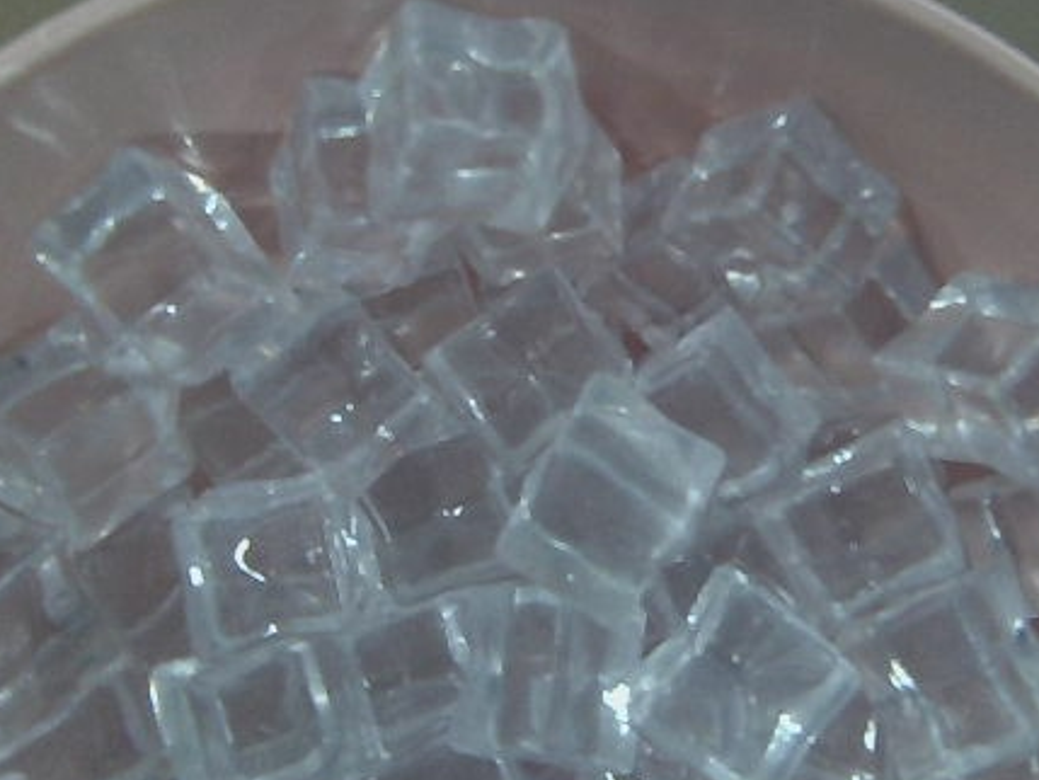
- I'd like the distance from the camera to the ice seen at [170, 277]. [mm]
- approx. 157mm
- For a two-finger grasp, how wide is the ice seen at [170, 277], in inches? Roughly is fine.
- approx. 1in
